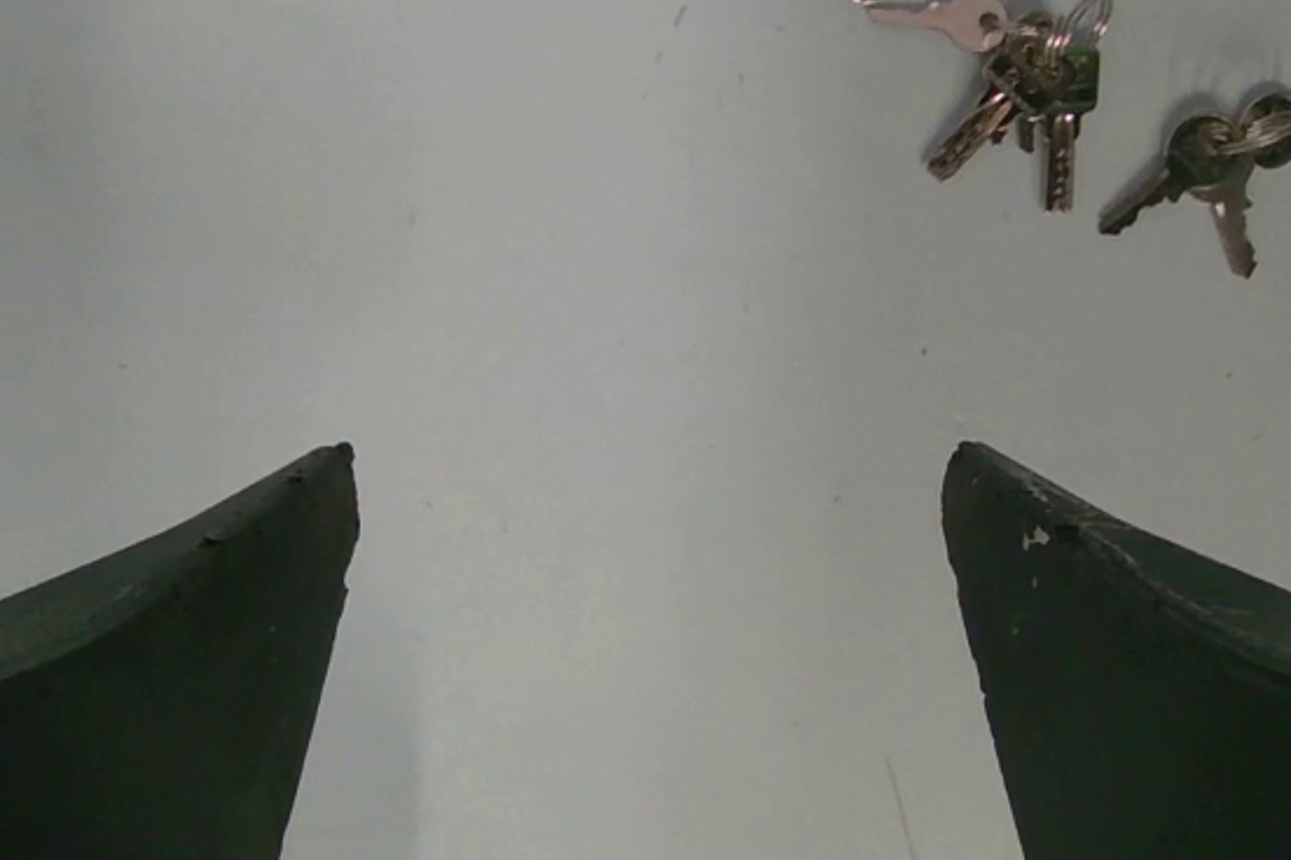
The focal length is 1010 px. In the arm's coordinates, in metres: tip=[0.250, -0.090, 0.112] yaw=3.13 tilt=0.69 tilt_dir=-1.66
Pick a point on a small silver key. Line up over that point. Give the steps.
Small silver key: pixel (969, 12)
Spot straight below the gripper: (625, 342)
Error right in the picture ~ 0.083 m
Error up in the picture ~ 0.079 m
Picture right, in the arm's axes = (cos(yaw), sin(yaw)) = (cos(3.13), sin(3.13)) = (-1.000, 0.012)
Picture up, in the arm's axes = (-sin(yaw), cos(yaw)) = (-0.012, -1.000)
Move = error right * picture right + error up * picture up = 0.083 * (-1.000, 0.012) + 0.079 * (-0.012, -1.000) = (-0.084, -0.078) m
Target = tip + move = (0.250, -0.090) + (-0.084, -0.078) = (0.166, -0.168) m
Distance to move = sqrt((-0.084)**2 + (-0.078)**2) = 0.115 m
Already lined up (within 0.02 m)? 0.115 >= 0.02, so no
